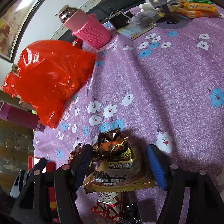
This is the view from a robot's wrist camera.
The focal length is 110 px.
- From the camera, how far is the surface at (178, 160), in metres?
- About 0.088 metres.
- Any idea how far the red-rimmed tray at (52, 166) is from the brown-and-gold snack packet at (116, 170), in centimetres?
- About 24.2 centimetres apart.
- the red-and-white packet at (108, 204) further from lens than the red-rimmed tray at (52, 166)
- No
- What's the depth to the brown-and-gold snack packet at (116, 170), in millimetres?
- Approximately 97 millimetres.
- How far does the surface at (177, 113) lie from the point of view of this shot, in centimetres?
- It's 10.7 centimetres away.
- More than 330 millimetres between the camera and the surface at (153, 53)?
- No
